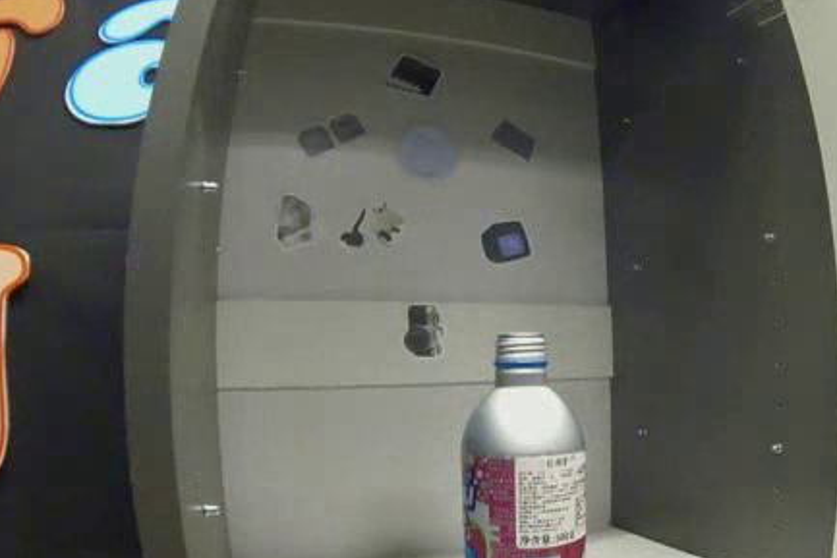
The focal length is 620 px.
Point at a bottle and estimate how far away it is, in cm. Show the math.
Position in the image: (522, 450)
Endpoints: (462, 503), (584, 500)
Size in the image = sqrt((584 - 462)^2 + (503 - 500)^2) = 122 px
True size ≈ 5.9 cm
Distance from the camera = focal length * true size / size in the image = 620 * 5.9 / 122 = 30.0 cm
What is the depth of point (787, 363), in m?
0.39
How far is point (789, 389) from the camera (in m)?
0.38
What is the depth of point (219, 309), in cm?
43.9
